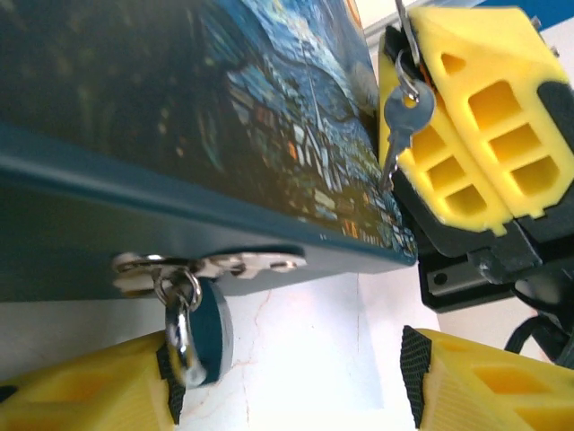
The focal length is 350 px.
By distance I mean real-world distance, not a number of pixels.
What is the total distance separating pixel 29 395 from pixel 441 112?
0.360 feet

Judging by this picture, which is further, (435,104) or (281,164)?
(435,104)

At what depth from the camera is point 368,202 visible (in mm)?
85

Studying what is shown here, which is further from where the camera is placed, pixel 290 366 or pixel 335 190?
pixel 290 366

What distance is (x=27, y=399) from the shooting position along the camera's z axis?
0.06 m

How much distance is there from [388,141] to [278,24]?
4.6 centimetres

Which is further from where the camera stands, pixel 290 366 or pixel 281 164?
pixel 290 366

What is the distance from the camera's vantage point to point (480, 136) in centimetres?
9.2

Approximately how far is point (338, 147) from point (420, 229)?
0.218ft

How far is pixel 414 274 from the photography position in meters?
0.45

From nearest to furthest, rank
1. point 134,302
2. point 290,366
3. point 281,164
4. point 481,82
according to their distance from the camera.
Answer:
point 281,164
point 481,82
point 134,302
point 290,366

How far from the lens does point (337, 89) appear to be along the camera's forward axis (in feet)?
0.29

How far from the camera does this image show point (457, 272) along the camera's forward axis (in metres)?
0.14

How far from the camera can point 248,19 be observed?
0.06 m

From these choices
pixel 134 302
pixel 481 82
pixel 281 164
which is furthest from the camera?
pixel 134 302

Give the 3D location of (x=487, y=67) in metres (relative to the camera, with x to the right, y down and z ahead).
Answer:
(0.048, -0.035, 0.083)

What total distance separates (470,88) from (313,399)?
15.4cm

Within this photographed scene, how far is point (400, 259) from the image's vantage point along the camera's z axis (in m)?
0.09

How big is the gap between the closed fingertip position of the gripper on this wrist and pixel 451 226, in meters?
0.06

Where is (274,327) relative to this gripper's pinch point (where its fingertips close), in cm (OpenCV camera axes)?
(-0.7, 1.7, 7.1)

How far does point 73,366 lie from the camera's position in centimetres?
7.1

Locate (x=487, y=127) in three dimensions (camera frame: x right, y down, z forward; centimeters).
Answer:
(5.2, -2.3, 9.1)

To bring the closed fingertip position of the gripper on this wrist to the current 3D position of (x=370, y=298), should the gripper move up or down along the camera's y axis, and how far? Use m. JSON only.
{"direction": "down", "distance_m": 0.033}

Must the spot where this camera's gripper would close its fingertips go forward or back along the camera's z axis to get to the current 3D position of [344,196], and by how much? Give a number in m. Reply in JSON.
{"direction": "back", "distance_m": 0.019}

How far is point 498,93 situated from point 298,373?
14.3 cm

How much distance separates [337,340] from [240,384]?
3.69 inches

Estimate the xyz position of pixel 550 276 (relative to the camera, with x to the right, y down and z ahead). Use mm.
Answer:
(98, 23, 130)
